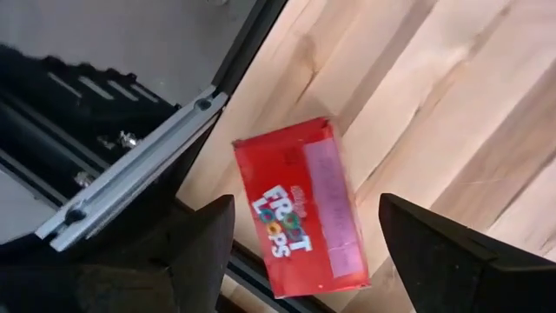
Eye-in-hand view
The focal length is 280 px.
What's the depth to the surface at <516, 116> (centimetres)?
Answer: 20
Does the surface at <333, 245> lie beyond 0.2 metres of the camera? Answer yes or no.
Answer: no
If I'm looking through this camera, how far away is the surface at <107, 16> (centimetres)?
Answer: 25
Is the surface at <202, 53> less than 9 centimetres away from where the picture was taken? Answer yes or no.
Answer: no
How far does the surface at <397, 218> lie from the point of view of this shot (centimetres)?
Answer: 9
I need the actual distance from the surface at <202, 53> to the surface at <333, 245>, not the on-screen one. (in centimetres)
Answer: 19
